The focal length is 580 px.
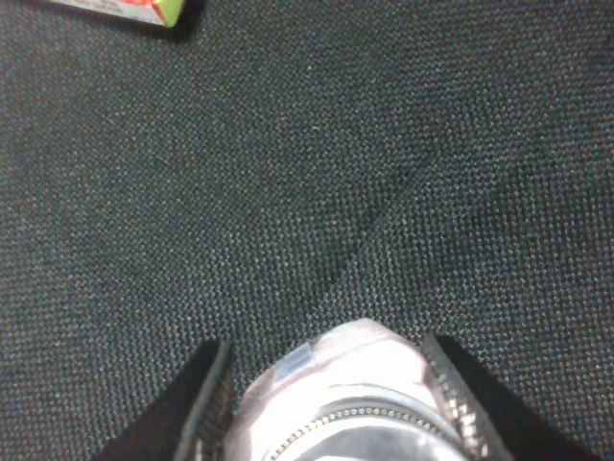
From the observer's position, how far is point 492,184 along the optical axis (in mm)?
160

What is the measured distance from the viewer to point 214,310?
0.522ft

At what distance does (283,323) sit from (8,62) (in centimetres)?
10.7

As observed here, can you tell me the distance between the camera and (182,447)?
82 mm

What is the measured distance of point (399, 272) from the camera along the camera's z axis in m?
0.159

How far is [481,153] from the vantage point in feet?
0.527

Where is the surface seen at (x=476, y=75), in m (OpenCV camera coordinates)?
(0.046, -0.043, 0.162)

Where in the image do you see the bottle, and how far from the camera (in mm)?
(347, 388), 93 mm

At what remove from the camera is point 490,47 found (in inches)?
6.40

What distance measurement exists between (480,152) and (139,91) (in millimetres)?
96

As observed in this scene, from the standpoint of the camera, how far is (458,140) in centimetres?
16.1

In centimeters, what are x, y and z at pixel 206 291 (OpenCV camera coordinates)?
(-2.8, 1.6, 16.0)

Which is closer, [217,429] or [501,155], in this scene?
[217,429]

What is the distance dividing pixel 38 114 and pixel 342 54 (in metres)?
0.087

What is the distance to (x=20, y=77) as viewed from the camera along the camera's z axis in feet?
0.545

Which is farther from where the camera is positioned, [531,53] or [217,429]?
[531,53]

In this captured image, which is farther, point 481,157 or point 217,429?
point 481,157

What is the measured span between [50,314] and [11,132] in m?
0.052
